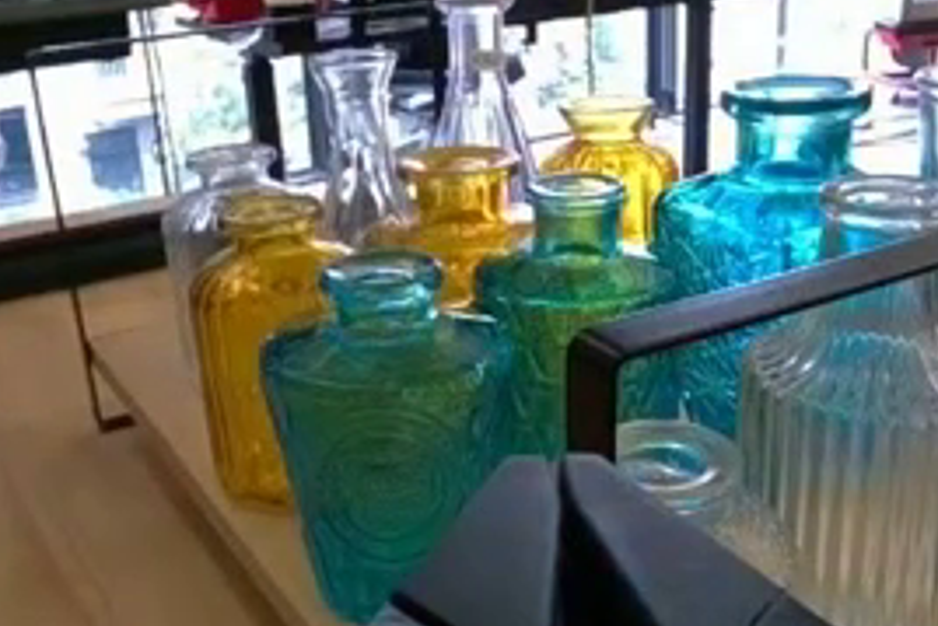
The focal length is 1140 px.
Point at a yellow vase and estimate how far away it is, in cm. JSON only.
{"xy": [260, 295], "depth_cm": 35.8}
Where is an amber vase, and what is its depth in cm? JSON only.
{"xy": [463, 232], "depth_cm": 37.6}
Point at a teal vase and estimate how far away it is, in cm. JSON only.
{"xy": [383, 379], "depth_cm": 28.9}
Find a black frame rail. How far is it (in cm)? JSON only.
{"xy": [663, 337], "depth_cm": 16.2}
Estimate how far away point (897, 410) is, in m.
0.24
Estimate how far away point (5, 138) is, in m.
3.51
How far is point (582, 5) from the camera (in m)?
2.77
